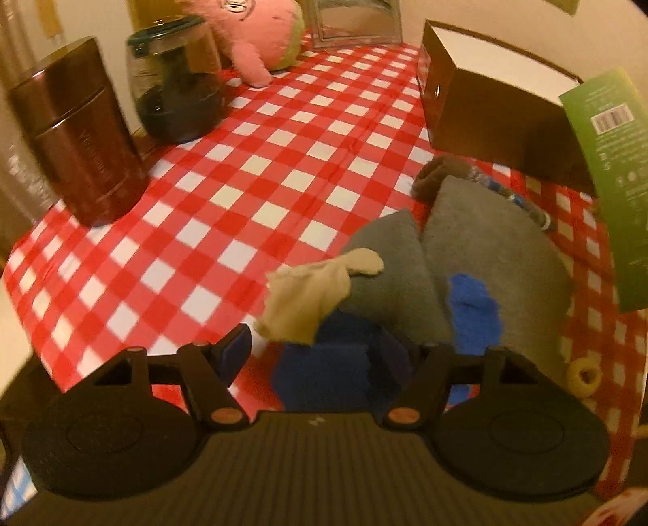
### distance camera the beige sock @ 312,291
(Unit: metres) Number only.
0.198

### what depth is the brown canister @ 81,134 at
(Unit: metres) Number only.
0.198

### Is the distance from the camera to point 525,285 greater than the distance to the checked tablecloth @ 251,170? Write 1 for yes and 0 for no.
0

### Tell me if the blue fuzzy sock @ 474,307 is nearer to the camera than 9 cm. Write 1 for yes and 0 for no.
0

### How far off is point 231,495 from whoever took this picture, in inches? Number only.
1.5

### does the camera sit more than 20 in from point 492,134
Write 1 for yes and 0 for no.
0

